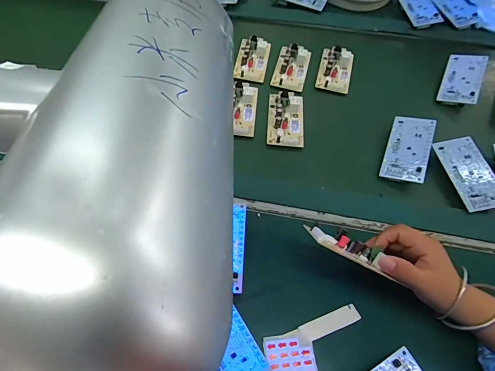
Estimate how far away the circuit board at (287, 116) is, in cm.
51.4
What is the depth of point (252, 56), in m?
0.581
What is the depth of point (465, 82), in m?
0.557
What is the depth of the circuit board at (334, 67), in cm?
57.9
